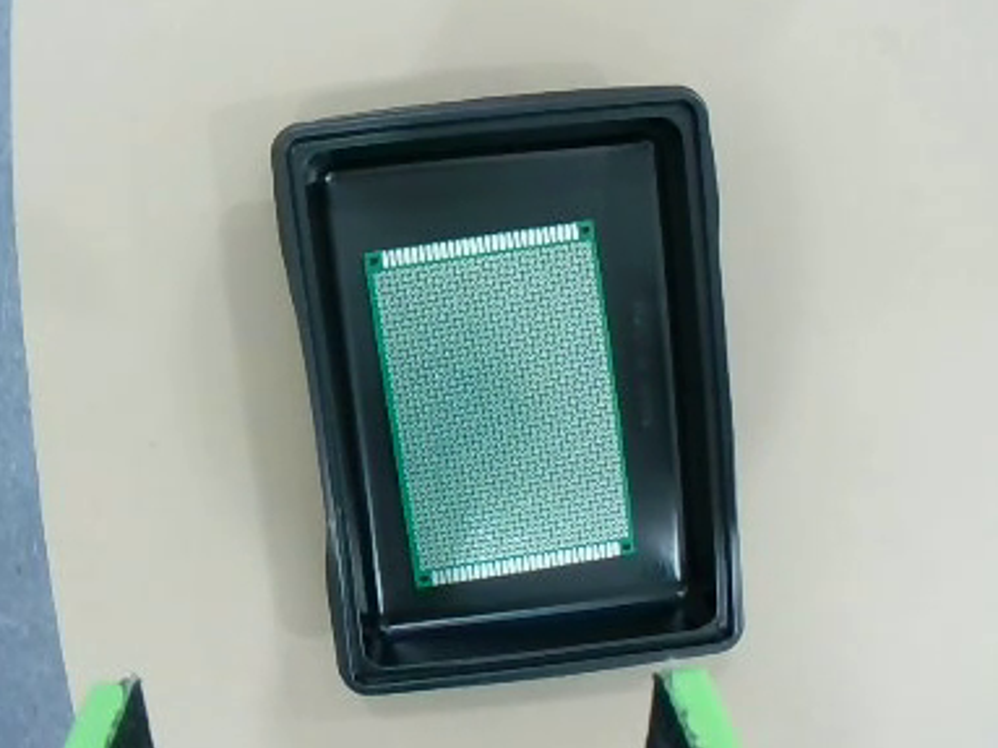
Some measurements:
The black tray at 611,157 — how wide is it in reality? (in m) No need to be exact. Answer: 0.13 m
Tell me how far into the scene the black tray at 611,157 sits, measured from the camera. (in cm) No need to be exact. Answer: 31 cm
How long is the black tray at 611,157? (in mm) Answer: 192 mm
